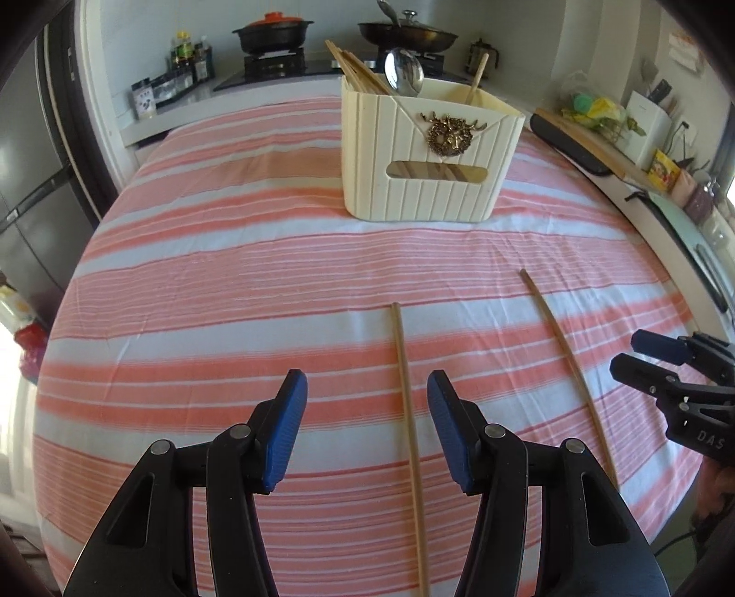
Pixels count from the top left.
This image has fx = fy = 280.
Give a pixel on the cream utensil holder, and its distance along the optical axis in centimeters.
(432, 183), 22.9 centimeters

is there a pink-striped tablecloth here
Yes

